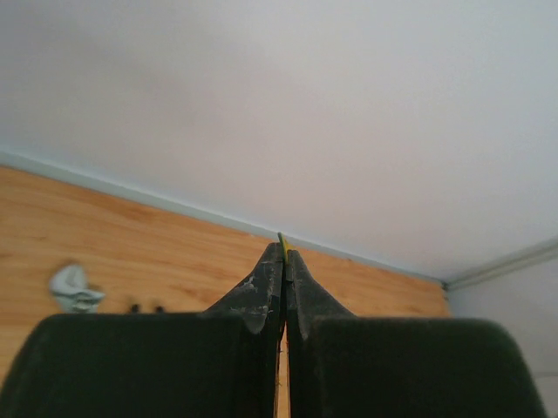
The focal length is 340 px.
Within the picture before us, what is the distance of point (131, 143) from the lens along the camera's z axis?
48.9 centimetres

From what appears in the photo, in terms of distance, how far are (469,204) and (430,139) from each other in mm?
234

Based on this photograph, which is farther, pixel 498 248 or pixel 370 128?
pixel 498 248

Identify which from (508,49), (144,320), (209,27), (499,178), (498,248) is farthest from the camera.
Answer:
(498,248)

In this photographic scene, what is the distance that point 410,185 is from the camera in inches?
23.83

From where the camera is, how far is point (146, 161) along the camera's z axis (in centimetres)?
52.3

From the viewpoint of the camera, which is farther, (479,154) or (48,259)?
(479,154)

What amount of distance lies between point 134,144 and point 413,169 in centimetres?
44.0

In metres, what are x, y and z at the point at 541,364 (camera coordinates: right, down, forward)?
(0.607, 0.360, 0.794)

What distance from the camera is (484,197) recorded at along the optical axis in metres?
0.647

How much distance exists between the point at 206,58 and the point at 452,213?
562mm

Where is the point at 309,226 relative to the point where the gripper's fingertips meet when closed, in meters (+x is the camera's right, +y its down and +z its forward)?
(0.052, 0.012, 0.565)

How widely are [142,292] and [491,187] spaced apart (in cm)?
62.3

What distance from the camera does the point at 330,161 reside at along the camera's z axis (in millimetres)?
540

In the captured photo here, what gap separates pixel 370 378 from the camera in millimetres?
30

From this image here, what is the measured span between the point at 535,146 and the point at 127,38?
594mm

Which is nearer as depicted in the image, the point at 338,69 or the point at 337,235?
the point at 338,69

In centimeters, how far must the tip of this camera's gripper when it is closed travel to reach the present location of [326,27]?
30.2

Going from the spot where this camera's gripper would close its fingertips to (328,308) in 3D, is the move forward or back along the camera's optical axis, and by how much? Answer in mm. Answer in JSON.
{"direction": "back", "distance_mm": 68}

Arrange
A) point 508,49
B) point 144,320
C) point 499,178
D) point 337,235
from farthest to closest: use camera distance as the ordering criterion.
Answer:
point 337,235, point 499,178, point 508,49, point 144,320

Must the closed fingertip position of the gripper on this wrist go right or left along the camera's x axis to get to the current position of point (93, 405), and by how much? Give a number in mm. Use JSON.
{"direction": "left", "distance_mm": 16}

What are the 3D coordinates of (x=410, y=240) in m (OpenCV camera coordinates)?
(0.293, 0.067, 0.791)

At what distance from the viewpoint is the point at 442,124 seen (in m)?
0.483

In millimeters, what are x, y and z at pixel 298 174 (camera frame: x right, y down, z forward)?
(24, -62, 565)

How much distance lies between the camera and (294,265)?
0.388ft

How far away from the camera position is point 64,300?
1.415ft
